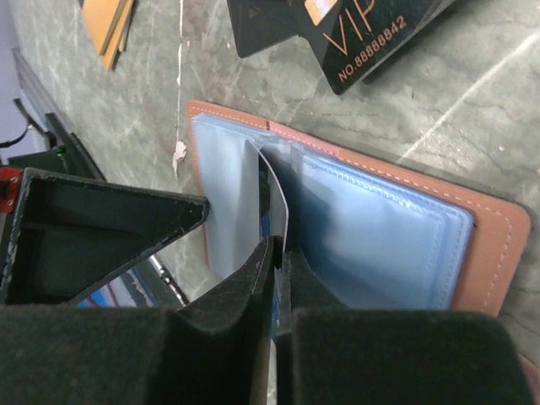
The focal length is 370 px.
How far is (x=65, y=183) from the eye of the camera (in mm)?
172

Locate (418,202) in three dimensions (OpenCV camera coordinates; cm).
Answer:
(4.3, 0.0, 10.3)

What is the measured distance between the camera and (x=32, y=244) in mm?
171

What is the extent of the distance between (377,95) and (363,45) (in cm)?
1.7

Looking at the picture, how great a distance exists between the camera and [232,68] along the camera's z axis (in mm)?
164

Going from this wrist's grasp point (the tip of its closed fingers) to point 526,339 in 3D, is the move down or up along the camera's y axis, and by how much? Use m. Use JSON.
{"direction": "down", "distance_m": 0.019}

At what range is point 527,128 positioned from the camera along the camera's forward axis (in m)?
0.08

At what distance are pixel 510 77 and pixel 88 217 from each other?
0.18 m

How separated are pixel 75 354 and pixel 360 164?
10.2 cm

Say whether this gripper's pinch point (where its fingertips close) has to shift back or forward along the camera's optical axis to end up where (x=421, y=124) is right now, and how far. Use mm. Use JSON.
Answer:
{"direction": "back", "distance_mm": 49}

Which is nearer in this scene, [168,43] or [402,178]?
[402,178]

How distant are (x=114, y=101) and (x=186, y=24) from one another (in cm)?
14.5

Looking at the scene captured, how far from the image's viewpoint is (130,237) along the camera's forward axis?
0.609ft

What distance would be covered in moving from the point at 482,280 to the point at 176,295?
0.26 metres

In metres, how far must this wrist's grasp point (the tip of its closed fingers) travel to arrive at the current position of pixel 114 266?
0.09

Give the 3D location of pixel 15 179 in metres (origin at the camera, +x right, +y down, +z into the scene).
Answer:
(-0.112, -0.010, 0.168)

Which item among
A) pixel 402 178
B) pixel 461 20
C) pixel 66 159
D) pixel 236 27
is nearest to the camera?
pixel 461 20

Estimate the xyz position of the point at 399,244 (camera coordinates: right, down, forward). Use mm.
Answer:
(40, 13, 111)

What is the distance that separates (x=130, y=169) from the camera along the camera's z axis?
0.32 meters

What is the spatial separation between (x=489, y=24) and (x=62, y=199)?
178mm

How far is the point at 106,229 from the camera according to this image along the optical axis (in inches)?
7.16

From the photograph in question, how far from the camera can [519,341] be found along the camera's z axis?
9.5cm

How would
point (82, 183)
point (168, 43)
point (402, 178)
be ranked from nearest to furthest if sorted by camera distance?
point (402, 178)
point (82, 183)
point (168, 43)

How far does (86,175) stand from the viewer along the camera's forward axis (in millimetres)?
419

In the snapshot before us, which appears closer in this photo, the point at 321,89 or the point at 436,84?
the point at 436,84

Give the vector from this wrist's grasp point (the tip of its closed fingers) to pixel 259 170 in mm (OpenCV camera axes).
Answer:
(-9, -31, 6)

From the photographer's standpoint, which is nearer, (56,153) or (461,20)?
(461,20)
